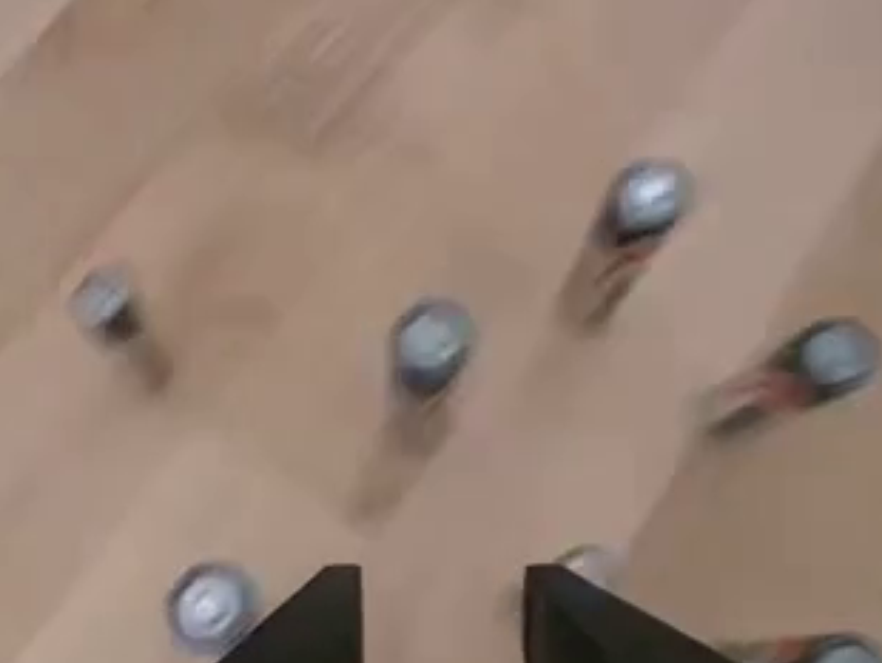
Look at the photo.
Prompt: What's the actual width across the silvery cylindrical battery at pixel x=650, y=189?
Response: 0.014 m

